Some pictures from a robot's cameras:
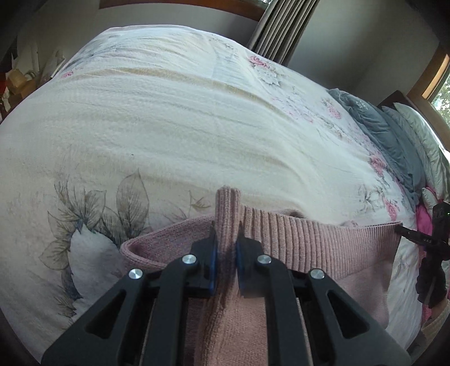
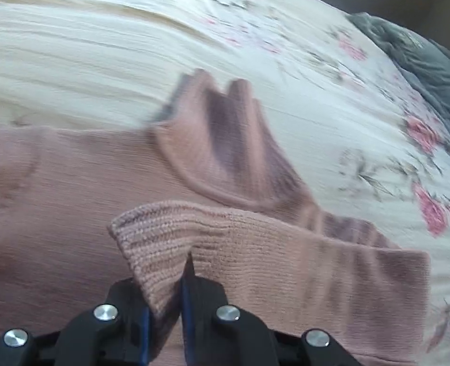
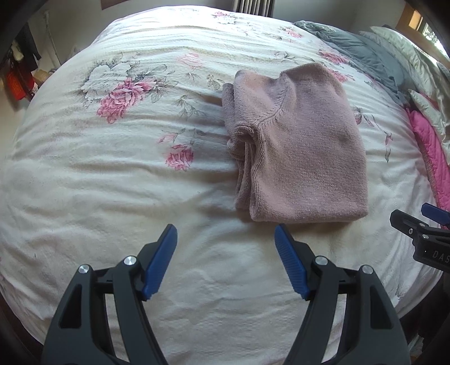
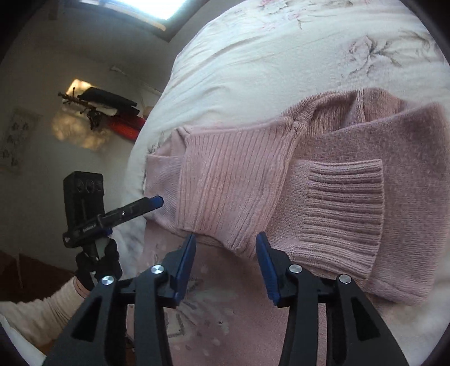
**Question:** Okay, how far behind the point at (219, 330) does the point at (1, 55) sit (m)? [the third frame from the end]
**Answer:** Estimated 0.165 m.

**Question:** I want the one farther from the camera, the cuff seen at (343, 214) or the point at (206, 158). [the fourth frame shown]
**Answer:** My answer is the point at (206, 158).

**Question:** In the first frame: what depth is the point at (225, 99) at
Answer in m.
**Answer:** Roughly 0.286 m from the viewpoint.

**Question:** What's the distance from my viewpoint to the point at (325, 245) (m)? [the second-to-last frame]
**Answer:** The camera is 0.208 m from the point at (325, 245).

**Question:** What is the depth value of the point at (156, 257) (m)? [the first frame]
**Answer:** Depth: 0.113 m.

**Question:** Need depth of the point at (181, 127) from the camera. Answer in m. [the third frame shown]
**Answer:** It's 0.246 m away.

